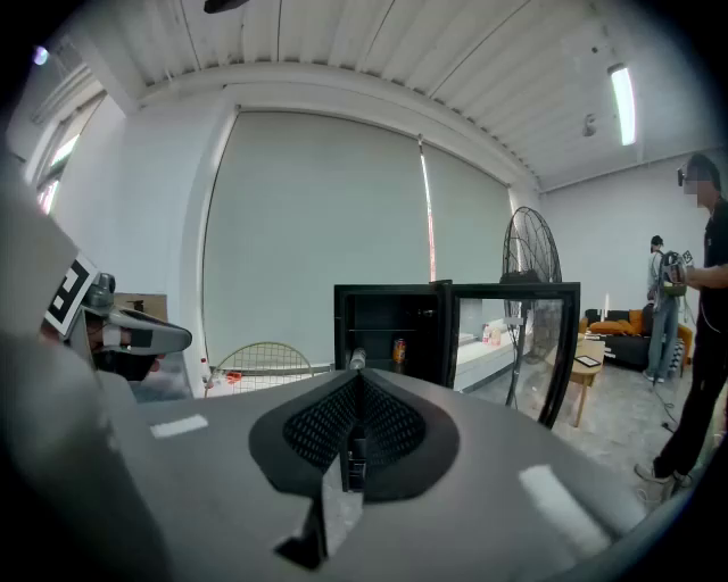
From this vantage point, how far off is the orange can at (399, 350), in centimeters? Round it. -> 78 centimeters
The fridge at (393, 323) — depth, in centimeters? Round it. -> 82 centimeters
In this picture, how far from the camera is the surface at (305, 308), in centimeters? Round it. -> 110 centimeters
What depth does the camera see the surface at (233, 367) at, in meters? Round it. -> 0.94 meters
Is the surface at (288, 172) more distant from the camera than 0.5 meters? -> yes
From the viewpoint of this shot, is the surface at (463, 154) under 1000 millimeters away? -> no
